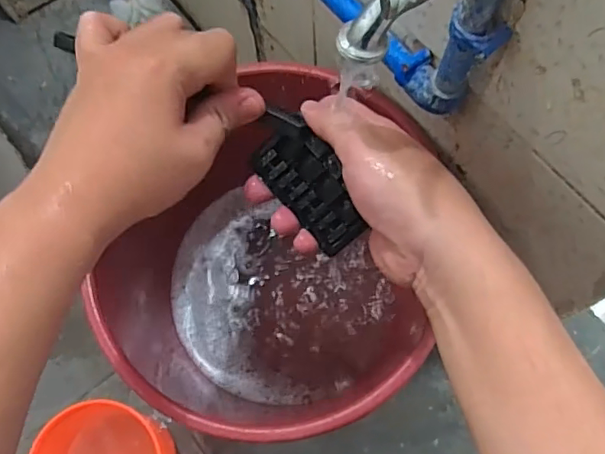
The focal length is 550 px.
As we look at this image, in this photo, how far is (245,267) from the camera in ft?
2.27

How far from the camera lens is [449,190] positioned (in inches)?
11.88

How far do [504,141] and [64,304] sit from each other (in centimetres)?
32.2

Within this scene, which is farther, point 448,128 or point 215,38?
point 448,128

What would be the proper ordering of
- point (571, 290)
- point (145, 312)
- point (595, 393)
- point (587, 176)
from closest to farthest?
point (595, 393) → point (587, 176) → point (571, 290) → point (145, 312)

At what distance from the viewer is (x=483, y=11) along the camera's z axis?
1.037 feet

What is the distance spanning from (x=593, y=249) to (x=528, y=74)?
0.473ft

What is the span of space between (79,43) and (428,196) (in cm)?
23.0

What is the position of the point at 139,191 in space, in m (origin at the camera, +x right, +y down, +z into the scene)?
(-0.090, -0.020, 0.303)

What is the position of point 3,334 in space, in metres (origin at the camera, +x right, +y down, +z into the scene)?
(-0.146, 0.052, 0.269)

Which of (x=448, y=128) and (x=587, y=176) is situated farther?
(x=448, y=128)

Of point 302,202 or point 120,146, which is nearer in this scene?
point 120,146

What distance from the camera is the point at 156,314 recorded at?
67.2 cm

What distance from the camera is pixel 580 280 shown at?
1.448 ft

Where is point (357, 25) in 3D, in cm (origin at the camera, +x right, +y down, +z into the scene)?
(2.6, -9.5, 25.9)

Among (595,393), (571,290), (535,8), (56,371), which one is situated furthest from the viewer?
(56,371)

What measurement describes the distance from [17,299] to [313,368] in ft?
1.38

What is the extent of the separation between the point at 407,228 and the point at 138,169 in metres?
0.15

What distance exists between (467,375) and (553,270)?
21.8 cm

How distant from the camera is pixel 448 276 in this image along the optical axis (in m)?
0.30

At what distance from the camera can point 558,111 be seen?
34.7cm

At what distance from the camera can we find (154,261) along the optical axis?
2.261ft

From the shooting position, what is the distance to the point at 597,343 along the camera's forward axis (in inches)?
29.17
